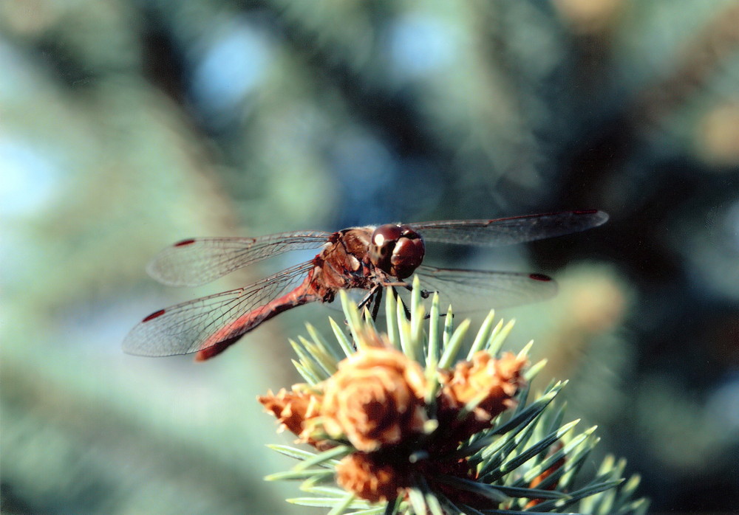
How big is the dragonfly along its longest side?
5.4 cm

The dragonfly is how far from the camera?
6.4 cm

